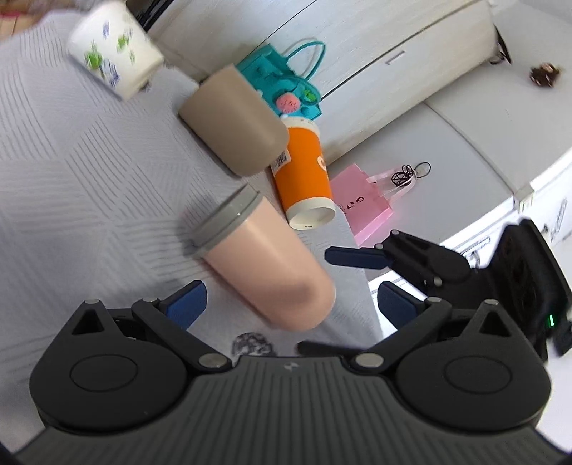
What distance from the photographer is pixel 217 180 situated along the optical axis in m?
0.246

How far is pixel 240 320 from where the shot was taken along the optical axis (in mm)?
182

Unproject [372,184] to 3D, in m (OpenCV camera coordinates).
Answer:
(0.337, -0.150, 1.050)

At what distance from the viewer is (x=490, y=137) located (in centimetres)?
81.9

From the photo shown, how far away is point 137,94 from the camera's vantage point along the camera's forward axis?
0.668 feet

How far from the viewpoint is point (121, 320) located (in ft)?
0.263

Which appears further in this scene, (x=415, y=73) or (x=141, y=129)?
(x=415, y=73)

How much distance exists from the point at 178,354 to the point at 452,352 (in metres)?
0.074

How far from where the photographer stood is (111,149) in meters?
0.156

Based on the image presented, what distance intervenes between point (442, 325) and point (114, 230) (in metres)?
0.170

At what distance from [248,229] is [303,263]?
47mm

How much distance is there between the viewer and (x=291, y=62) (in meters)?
0.830

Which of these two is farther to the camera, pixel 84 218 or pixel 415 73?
pixel 415 73

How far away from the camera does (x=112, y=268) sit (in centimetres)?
12.2

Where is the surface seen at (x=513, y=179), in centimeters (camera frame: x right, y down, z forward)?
(80.5, -15.0, 70.1)

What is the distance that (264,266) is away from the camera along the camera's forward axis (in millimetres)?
167

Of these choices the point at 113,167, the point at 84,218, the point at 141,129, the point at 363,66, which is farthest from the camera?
the point at 363,66

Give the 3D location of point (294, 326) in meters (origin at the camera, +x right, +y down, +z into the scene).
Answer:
(0.003, 0.078, 0.187)

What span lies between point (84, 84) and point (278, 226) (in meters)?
0.203

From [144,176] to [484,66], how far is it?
5.013 ft

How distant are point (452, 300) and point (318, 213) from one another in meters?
0.179

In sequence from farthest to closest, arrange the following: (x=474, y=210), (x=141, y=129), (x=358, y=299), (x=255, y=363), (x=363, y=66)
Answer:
1. (x=363, y=66)
2. (x=474, y=210)
3. (x=358, y=299)
4. (x=141, y=129)
5. (x=255, y=363)

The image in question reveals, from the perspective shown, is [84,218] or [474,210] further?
[474,210]
